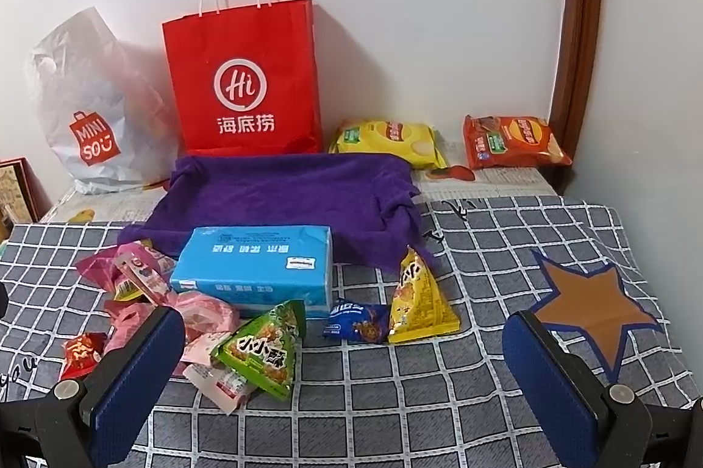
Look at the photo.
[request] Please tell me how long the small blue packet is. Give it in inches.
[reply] About 2.3 inches.
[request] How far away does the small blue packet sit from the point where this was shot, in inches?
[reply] Maybe 13.3 inches.
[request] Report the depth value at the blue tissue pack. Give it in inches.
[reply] The camera is 13.6 inches from the blue tissue pack.
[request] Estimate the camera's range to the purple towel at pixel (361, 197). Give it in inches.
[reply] It's 21.2 inches away.
